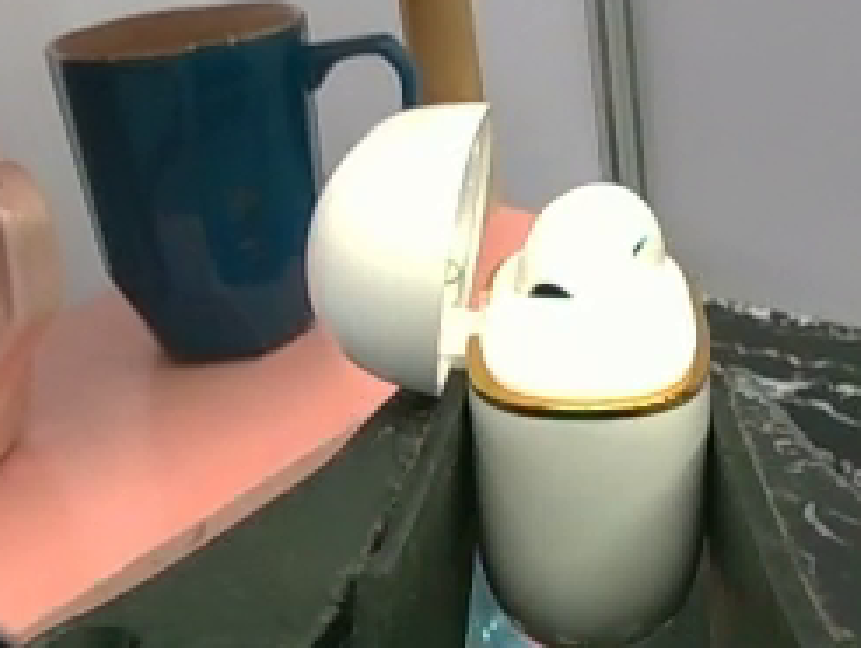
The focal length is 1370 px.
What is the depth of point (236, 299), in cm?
45.5
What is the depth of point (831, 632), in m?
0.078
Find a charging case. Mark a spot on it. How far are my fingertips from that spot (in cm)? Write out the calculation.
Where the fingertips would meet: at (586, 404), depth ≈ 14.9 cm
Charging case: at (586, 387), depth ≈ 11.6 cm
Forward = object depth − fingertip depth = 11.6 − 14.9 = -3.3 cm
Right of the fingertips ≈ 0.0 cm
Down from the fingertips ≈ -0.6 cm
Distance = √(forward² + right² + down²) = √((-3.3)² + 0.0² + (-0.6)²) = 3.4 cm
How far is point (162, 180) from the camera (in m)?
0.436
